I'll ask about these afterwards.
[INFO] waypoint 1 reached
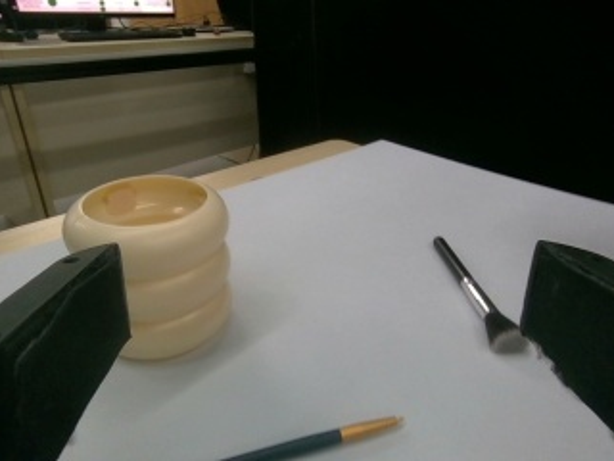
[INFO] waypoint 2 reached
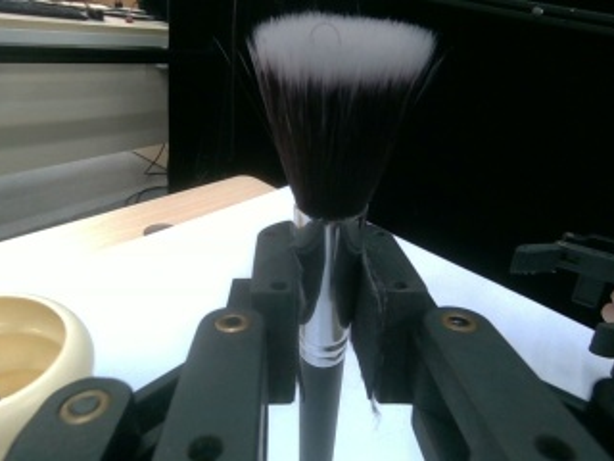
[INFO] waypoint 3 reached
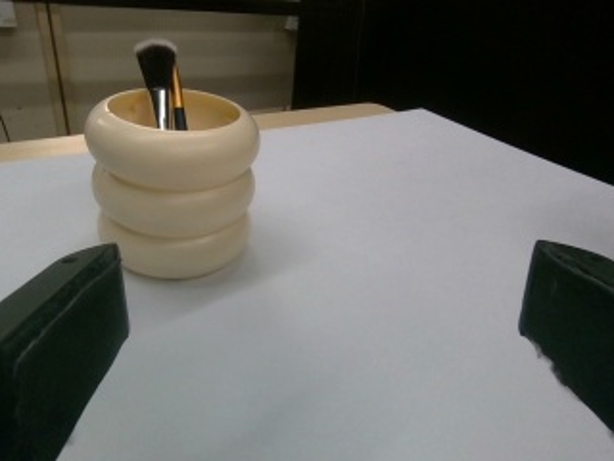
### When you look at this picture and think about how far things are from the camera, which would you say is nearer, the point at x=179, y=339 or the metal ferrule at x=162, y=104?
The point at x=179, y=339 is closer.

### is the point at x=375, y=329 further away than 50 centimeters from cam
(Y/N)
N

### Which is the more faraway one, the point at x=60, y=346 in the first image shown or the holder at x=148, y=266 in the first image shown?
The holder at x=148, y=266 in the first image shown is the more distant one.

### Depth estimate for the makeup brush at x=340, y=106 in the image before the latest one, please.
About 7.1 centimeters from the camera.

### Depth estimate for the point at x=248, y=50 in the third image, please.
About 171.4 centimeters.

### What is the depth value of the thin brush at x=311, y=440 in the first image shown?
It's 22.5 centimeters away.

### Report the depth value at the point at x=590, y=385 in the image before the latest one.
Maybe 42.4 centimeters.

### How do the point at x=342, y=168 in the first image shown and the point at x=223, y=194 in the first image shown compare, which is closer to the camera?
Pretty sure it's the point at x=223, y=194 in the first image shown.

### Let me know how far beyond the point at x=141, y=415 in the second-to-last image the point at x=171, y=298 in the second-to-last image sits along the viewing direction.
I'd say 34.1 centimeters.

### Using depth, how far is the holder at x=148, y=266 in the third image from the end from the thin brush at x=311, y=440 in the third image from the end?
13.2 centimeters

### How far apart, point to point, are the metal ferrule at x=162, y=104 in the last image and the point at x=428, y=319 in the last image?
Roughly 22.0 centimeters in a straight line.

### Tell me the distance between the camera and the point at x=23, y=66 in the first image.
88.8 centimeters or so.

